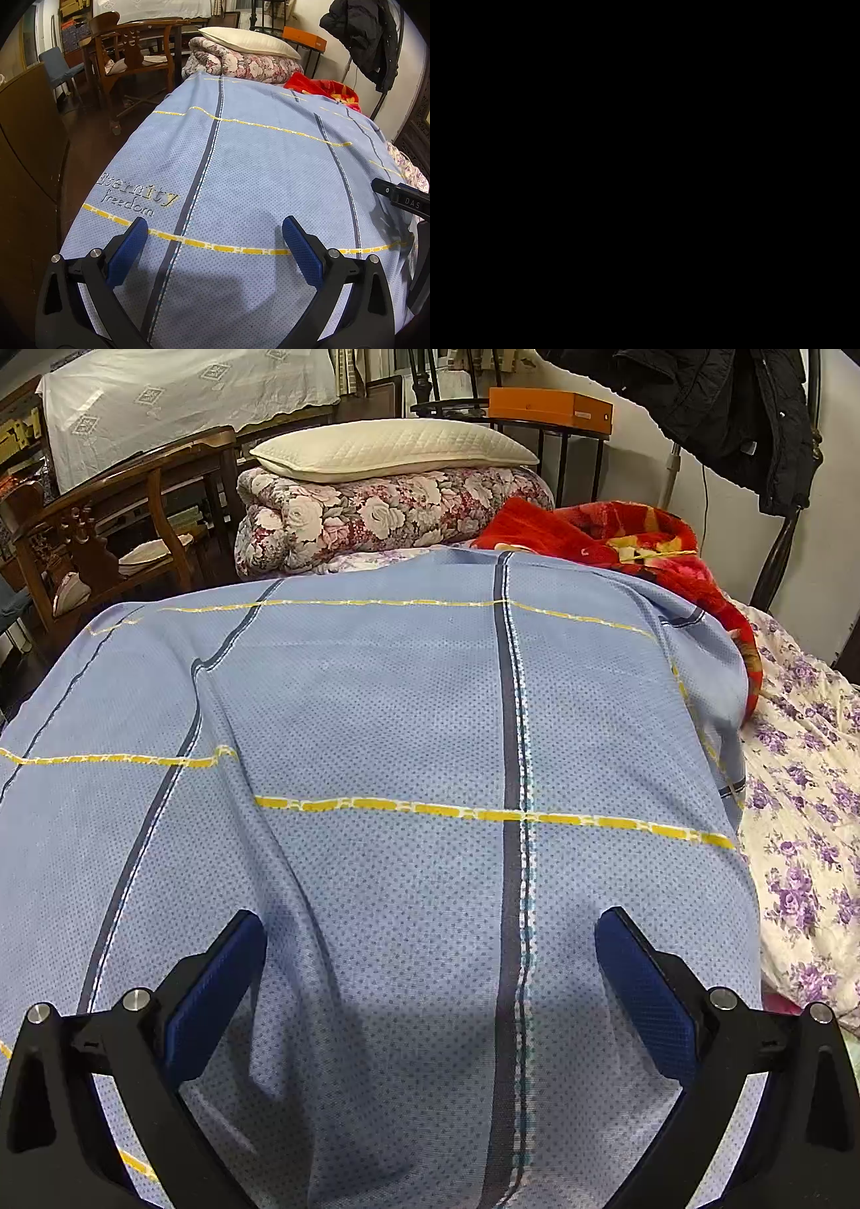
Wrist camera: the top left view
sensor-to-light blue blanket @ (255, 166) distance:
16 cm
viewer distance to the wooden chair @ (129, 62):
63 cm
deeper object, the spot at (177, 49) vs the spot at (246, 308):
the spot at (177, 49)
the spot at (125, 157) z distance from camera:
16 cm
